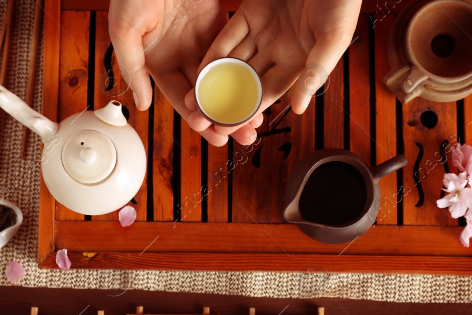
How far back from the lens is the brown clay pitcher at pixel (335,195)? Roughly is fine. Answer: 511 mm
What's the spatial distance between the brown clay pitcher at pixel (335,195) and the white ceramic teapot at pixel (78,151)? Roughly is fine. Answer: 255 mm
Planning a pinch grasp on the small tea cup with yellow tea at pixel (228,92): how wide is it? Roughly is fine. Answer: 63 mm
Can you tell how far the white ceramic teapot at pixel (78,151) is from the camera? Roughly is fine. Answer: 461 mm
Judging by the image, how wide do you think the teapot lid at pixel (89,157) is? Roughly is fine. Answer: 51 mm
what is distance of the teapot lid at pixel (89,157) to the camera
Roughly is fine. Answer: 449 mm
